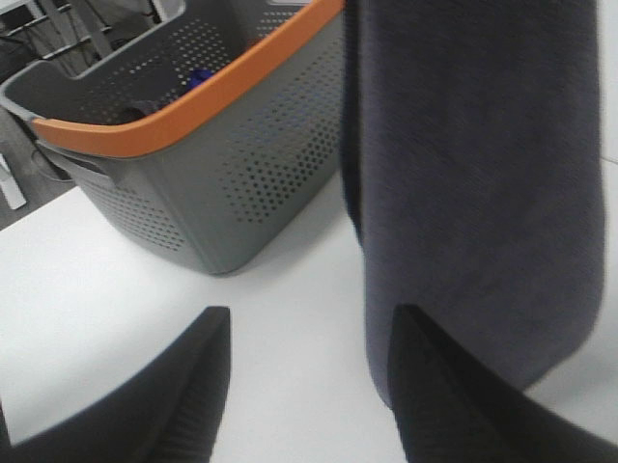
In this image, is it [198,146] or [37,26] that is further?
[37,26]

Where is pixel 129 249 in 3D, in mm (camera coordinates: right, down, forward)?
(-205, 40, 555)

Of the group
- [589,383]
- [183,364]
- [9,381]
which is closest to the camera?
[183,364]

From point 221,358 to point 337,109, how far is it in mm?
431

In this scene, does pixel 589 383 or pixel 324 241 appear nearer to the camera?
pixel 589 383

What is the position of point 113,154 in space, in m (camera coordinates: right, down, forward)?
(-0.148, -0.045, 0.368)

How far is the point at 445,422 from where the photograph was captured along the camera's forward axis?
3.25 inches

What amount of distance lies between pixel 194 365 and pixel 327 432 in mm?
296

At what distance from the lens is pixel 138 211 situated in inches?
17.92

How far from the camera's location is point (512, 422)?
70 millimetres

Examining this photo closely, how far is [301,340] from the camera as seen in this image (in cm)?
41.2

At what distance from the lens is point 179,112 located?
1.160ft

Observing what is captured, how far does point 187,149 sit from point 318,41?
16.0 centimetres

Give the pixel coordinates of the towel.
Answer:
(472,175)

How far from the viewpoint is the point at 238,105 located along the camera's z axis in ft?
1.301

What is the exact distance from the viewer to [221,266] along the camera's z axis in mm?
481

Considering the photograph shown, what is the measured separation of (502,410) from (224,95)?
0.339 meters

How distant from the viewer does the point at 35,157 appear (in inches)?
93.46
